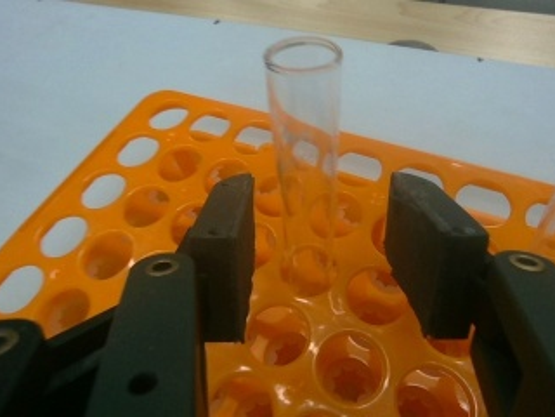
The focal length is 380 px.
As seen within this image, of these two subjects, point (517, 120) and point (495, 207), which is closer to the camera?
point (495, 207)

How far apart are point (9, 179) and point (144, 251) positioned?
0.16 m

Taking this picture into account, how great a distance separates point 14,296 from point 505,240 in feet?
0.55

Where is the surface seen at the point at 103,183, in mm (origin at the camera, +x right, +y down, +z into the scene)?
(-72, -10, 159)

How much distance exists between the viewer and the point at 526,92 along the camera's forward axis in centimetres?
21.7

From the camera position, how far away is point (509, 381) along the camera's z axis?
2.41 inches

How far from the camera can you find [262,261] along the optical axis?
4.92 inches

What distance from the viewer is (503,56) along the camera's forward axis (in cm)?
26.7

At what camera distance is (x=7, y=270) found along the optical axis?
13.7 cm

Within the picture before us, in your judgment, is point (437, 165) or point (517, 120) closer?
point (437, 165)

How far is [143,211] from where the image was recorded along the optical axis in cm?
14.5

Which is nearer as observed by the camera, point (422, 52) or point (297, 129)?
point (297, 129)

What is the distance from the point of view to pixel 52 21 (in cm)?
34.6

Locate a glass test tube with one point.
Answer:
(300, 164)

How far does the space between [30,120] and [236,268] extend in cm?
26.2

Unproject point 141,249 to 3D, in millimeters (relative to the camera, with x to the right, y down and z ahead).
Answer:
(-47, 14, 134)

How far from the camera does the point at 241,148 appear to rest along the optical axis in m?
0.16
